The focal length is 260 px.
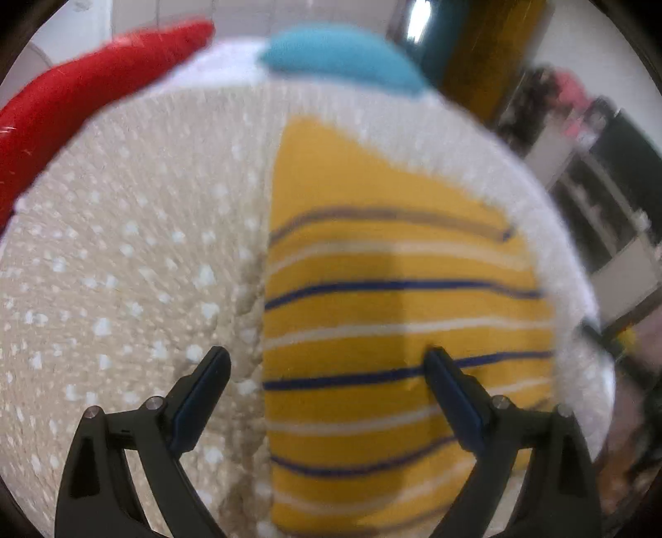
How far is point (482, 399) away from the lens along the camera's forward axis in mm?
69

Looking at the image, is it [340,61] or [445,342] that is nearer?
[445,342]

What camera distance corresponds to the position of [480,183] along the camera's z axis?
0.296 meters

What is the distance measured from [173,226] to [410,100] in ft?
1.747

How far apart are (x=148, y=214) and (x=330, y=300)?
183mm

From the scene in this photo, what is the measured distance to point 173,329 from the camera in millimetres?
137

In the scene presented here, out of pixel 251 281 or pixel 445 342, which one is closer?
pixel 445 342

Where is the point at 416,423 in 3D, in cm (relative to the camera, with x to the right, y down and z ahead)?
(3.9, 6.3, 9.3)

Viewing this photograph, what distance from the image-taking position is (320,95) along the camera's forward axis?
34.2cm

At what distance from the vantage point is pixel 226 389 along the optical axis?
12.6cm

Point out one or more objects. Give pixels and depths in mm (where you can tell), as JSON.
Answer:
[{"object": "yellow garment", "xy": [372, 257]}, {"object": "teal cushion", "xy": [339, 58], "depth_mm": 402}, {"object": "beige dotted blanket", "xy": [124, 269], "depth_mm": 149}, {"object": "red cushion", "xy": [83, 95]}]

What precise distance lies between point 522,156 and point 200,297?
2152 millimetres

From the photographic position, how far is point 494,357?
113 millimetres

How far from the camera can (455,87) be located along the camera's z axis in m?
1.810

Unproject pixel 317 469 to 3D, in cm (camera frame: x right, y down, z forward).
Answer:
(-0.4, 8.2, 8.7)

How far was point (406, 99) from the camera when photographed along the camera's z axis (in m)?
0.434

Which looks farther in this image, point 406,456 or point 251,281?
point 251,281

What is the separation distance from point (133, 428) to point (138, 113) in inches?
17.09
